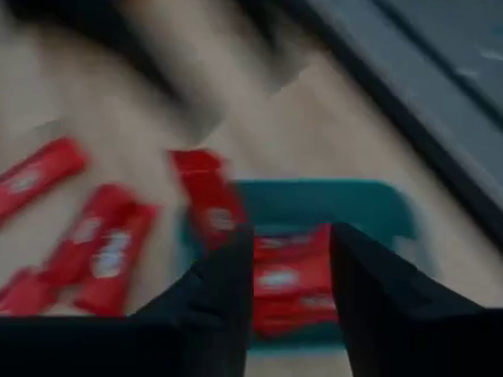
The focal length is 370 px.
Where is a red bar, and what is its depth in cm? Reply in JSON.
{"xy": [110, 206], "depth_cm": 27.1}
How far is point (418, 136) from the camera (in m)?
0.32
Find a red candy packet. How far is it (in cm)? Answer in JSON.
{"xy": [59, 160], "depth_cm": 29.3}
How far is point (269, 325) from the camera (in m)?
0.24
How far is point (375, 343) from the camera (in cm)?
7.1
